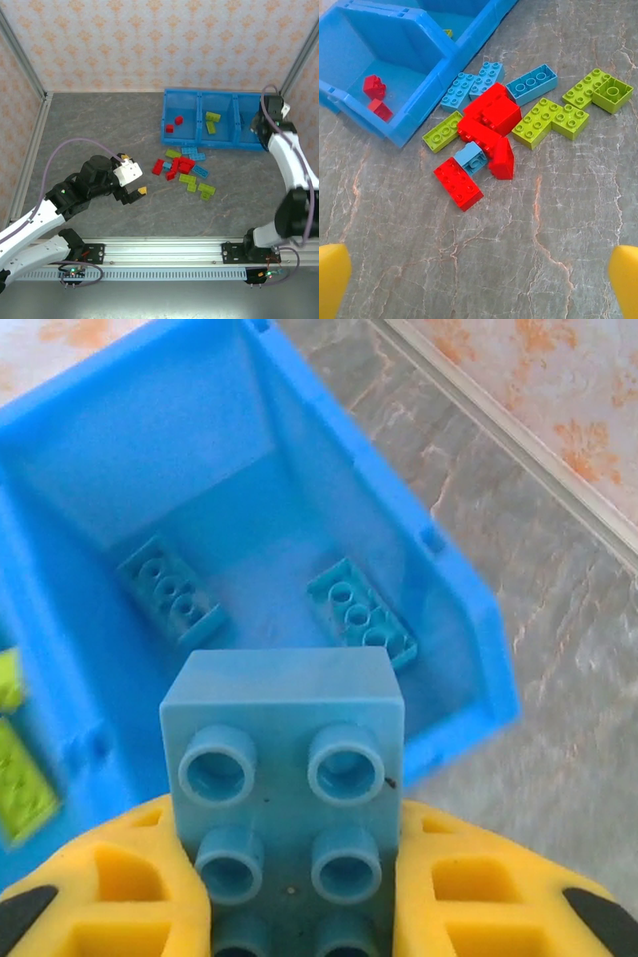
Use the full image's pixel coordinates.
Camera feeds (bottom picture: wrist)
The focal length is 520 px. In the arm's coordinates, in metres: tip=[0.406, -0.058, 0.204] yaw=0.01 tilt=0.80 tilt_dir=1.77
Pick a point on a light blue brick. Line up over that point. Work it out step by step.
Light blue brick: at (282, 718)
Where the gripper would land: (374, 818)
Offset right in the picture ~ 0.002 m
Offset up in the picture ~ 0.014 m
Picture right, in the arm's axes = (cos(yaw), sin(yaw)) = (cos(0.01), sin(0.01)) = (1.000, 0.010)
Picture up, in the arm's axes = (-sin(yaw), cos(yaw)) = (-0.010, 1.000)
Move = offset right * picture right + offset up * picture up = 0.002 * (1.000, 0.010) + 0.014 * (-0.010, 1.000) = (0.002, 0.014) m
Goal = tip + move = (0.406, -0.058) + (0.002, 0.014) = (0.408, -0.044) m
Distance to move = sqrt(0.002**2 + 0.014**2) = 0.014 m
Already lined up (within 0.02 m)? 0.014 < 0.02, so yes
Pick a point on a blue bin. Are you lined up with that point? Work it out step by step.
Blue bin: at (462, 625)
Where the gripper would land: (374, 818)
Offset right in the picture ~ 0.041 m
Offset up in the picture ~ 0.070 m
Picture right, in the arm's axes = (cos(yaw), sin(yaw)) = (cos(0.01), sin(0.01)) = (1.000, 0.010)
Picture up, in the arm's axes = (-sin(yaw), cos(yaw)) = (-0.010, 1.000)
Move = offset right * picture right + offset up * picture up = 0.041 * (1.000, 0.010) + 0.070 * (-0.010, 1.000) = (0.040, 0.070) m
Goal = tip + move = (0.406, -0.058) + (0.040, 0.070) = (0.446, 0.012) m
Distance to move = sqrt(0.040**2 + 0.070**2) = 0.081 m
Lined up (within 0.02 m)? 0.081 >= 0.02, so no
